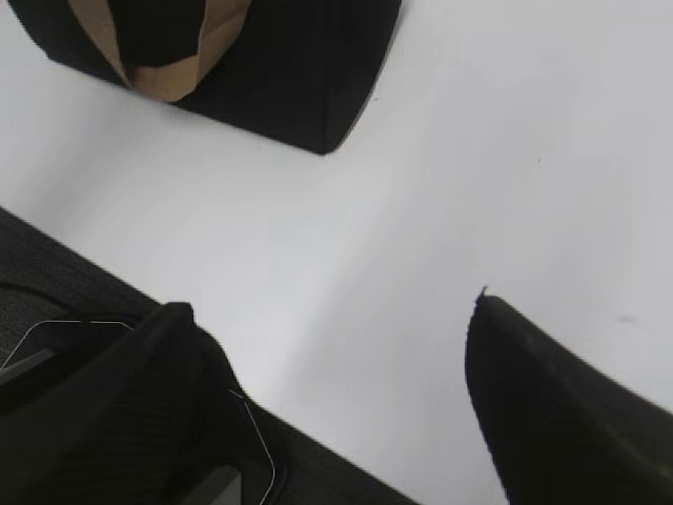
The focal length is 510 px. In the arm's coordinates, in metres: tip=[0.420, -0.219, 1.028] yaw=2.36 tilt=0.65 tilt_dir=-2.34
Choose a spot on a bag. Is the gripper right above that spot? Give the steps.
Bag: at (285, 63)
Spot straight below the gripper: (333, 347)
Error right in the image ≈ -0.027 m
Error up in the image ≈ 0.168 m
Image right, in the arm's axes = (cos(yaw), sin(yaw)) = (cos(2.36), sin(2.36)) = (-0.710, 0.704)
Image up, in the arm's axes = (-sin(yaw), cos(yaw)) = (-0.704, -0.710)
Move = error right * image right + error up * image up = -0.027 * (-0.710, 0.704) + 0.168 * (-0.704, -0.710) = (-0.099, -0.138) m
Goal = tip + move = (0.420, -0.219) + (-0.099, -0.138) = (0.321, -0.357) m
Distance to move = sqrt((-0.099)^2 + (-0.138)^2) = 0.170 m
Lined up (within 0.02 m)? 0.170 >= 0.02, so no
